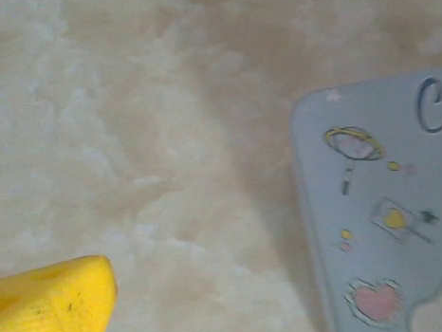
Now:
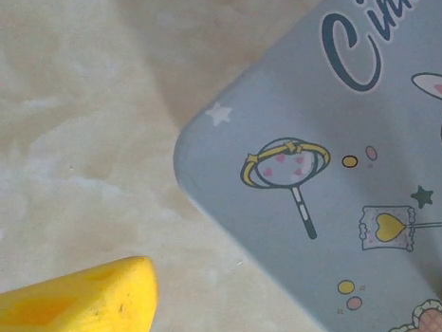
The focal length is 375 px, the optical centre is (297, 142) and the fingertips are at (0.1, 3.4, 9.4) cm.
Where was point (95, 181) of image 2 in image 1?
[185, 243]
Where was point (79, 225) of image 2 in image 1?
[172, 278]
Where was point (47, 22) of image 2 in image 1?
[151, 117]
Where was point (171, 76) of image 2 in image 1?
[243, 157]
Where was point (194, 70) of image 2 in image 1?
[261, 151]
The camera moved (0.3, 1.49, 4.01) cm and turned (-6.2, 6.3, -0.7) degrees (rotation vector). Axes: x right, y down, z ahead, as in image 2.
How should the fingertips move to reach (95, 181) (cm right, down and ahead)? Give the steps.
Same point in image 1: (185, 243)
Lens distortion: small
With the camera's turn undone = (185, 243) rotated by (6.2, -6.3, 0.7) degrees = (141, 202)
Disparity in x = 141 - 95 = 46 px
Pixels from centre = 141 - 297 = -156 px
Depth = (focal length · move right - pixels from centre · move ahead) / disparity = (375 · 0.3 - (-156) · 4.01) / 46 = (112.5 - (-625.56)) / 46 = 738.06 / 46 = 16.0 cm
Right of the camera = (x - centre x) · depth / focal length = (95 - 297) · 16.0 / 375 = -8.6 cm
Down from the camera = (y - centre y) · depth / focal length = (181 - 142) · 16.0 / 375 = 1.7 cm
Offset = (right, down, depth) - fingertips = (-8.6, 1.7, 16.0) - (0.1, 3.4, 9.4) = (-8.7, -1.7, 6.6) cm
If I closed now, would that point be between the fingertips? no
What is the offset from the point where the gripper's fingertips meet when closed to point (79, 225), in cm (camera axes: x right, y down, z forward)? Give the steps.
Same point in image 1: (172, 278)
Lens distortion: small
With the camera's turn undone = (172, 278) rotated by (6.2, -6.3, 0.7) degrees = (128, 237)
Disparity in x = 128 - 79 = 49 px
Pixels from centre = 128 - 297 = -169 px
Depth = (focal length · move right - pixels from centre · move ahead) / disparity = (375 · 0.3 - (-169) · 4.01) / 49 = (112.5 - (-677.69)) / 49 = 790.19 / 49 = 16.1 cm
Right of the camera = (x - centre x) · depth / focal length = (79 - 297) · 16.1 / 375 = -9.4 cm
Down from the camera = (y - centre y) · depth / focal length = (225 - 142) · 16.1 / 375 = 3.6 cm
Offset = (right, down, depth) - fingertips = (-9.4, 3.6, 16.1) - (0.1, 3.4, 9.4) = (-9.5, 0.2, 6.7) cm
If I closed now, would that point be between the fingertips? no
